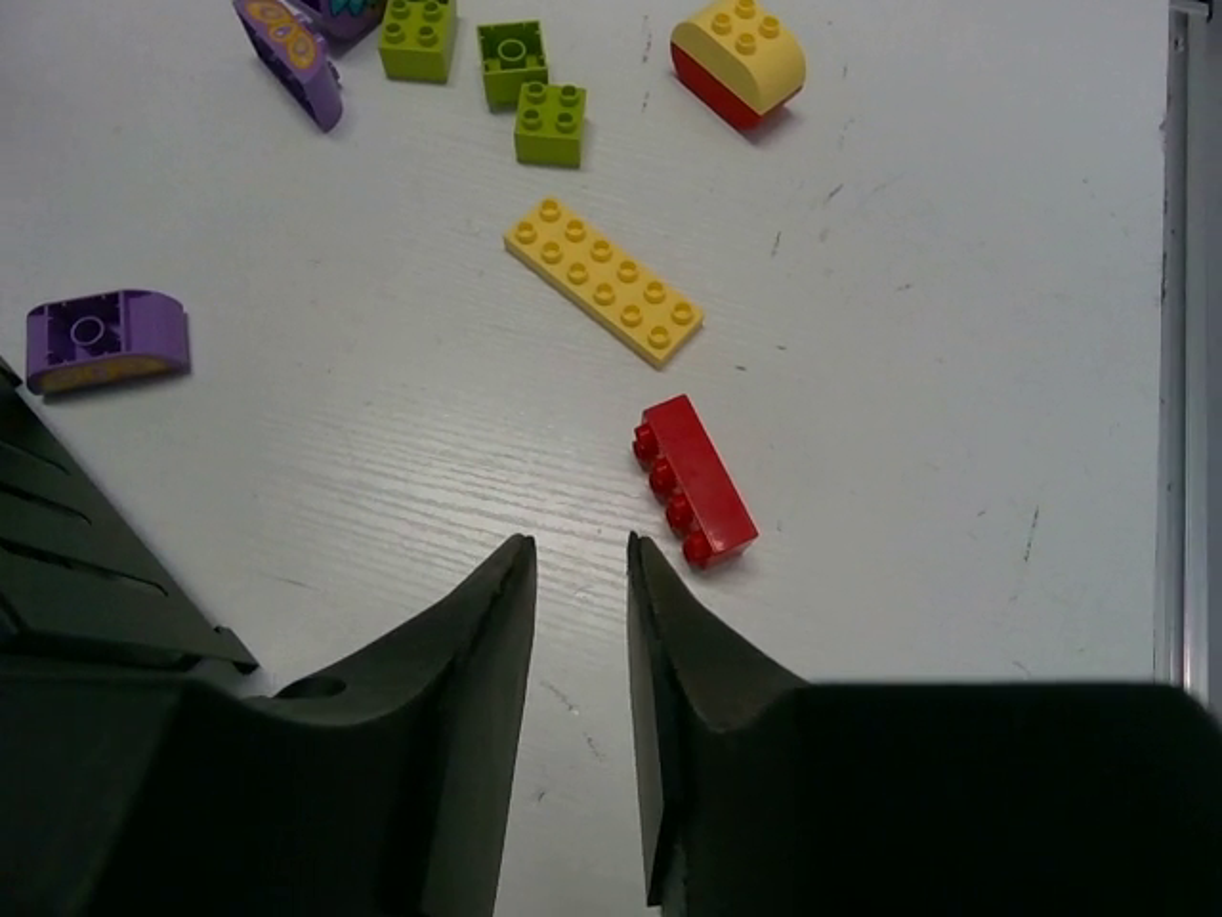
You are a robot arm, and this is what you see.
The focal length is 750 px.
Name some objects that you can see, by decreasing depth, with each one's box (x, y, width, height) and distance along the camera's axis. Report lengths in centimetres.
1. red toy brick: [670, 44, 126, 88]; 37.8 cm
2. green toy brick: [477, 21, 71, 88]; 37.2 cm
3. green toy brick: [516, 82, 70, 86]; 35.5 cm
4. purple toy brick: [233, 0, 109, 132]; 34.6 cm
5. yellow toy brick: [672, 0, 134, 115]; 34.3 cm
6. yellow toy brick: [504, 199, 199, 170]; 33.7 cm
7. purple toy brick: [27, 290, 164, 104]; 30.7 cm
8. red toy brick: [634, 395, 124, 172]; 28.8 cm

